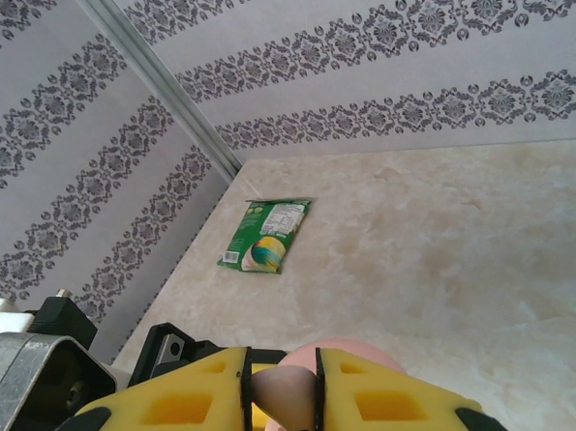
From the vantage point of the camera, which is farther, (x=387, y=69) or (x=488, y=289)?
(x=387, y=69)

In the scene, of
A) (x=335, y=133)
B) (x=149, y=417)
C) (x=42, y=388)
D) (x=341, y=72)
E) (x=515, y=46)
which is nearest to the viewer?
(x=149, y=417)

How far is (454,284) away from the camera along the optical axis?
44.8cm

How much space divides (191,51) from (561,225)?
0.63m

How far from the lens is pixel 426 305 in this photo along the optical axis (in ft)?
1.47

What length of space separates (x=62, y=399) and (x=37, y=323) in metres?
0.03

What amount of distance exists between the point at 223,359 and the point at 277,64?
60.6cm

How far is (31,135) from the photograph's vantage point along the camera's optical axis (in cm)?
59.8

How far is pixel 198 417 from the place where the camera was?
7.0 centimetres

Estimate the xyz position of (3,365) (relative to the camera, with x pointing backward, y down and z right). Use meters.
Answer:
(-0.100, 0.041, -0.077)

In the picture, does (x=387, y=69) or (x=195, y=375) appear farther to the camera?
(x=387, y=69)

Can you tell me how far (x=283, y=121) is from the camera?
722 millimetres

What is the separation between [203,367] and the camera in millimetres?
78

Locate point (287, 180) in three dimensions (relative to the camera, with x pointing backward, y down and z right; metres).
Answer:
(-0.754, -0.069, -0.002)

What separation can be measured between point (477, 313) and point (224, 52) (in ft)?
1.81

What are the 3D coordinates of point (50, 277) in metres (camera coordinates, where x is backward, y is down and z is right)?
(-0.627, 0.105, -0.399)

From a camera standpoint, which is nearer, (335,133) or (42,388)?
(42,388)

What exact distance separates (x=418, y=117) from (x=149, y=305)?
61.6 cm

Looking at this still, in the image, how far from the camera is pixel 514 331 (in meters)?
0.38

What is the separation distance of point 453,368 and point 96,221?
0.61m

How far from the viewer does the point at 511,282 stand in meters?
0.42

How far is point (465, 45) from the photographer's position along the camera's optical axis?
18.41 inches

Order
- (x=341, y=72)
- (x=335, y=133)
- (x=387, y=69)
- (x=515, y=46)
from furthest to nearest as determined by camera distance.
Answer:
1. (x=335, y=133)
2. (x=341, y=72)
3. (x=387, y=69)
4. (x=515, y=46)
